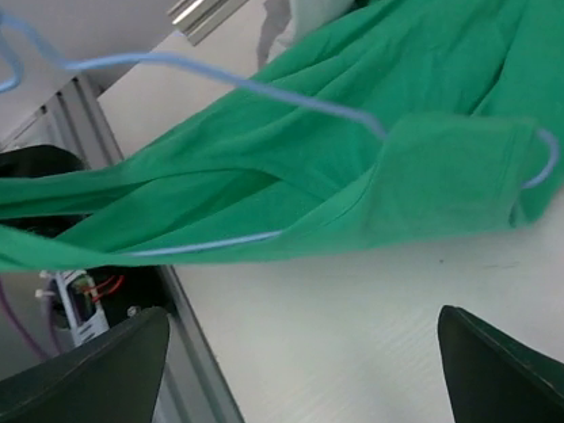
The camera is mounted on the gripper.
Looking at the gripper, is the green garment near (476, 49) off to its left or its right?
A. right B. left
A
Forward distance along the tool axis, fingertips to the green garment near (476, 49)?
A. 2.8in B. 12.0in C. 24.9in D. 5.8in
B
